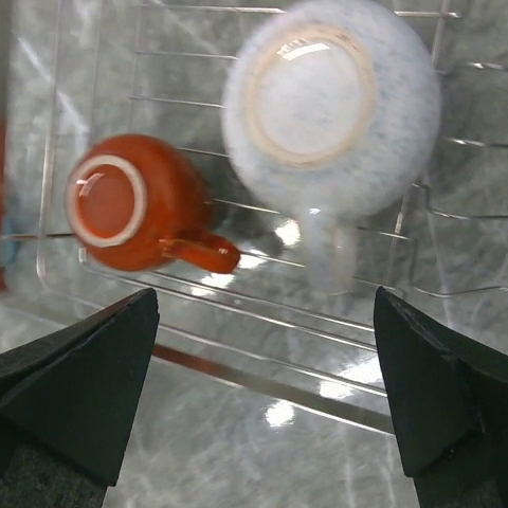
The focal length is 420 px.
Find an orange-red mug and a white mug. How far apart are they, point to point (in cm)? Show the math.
Orange-red mug: at (127, 201), depth ≈ 22.3 cm
White mug: at (330, 106), depth ≈ 15.5 cm
Gap across the image ≈ 10.4 cm
Depth gap = 22.3 - 15.5 = 6.8 cm
Distance = √(gap across the image² + depth gap²) = √(10.4² + 6.8²) = 12.4 cm
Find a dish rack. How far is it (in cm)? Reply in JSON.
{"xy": [249, 349], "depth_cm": 30.5}
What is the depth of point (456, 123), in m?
0.246
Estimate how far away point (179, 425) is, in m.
0.331
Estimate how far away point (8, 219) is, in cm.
36.1
